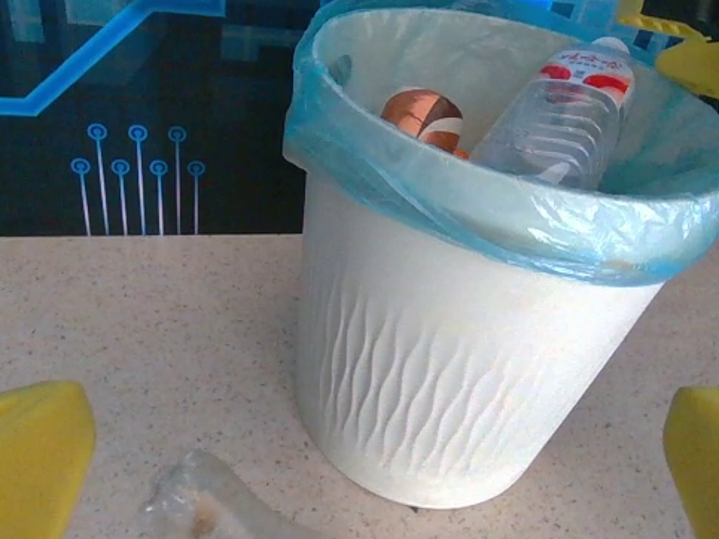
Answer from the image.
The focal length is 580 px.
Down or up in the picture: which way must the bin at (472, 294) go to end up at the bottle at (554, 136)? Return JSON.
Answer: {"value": "up"}
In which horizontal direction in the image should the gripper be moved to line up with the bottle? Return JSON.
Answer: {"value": "right"}
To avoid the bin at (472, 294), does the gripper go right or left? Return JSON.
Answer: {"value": "left"}
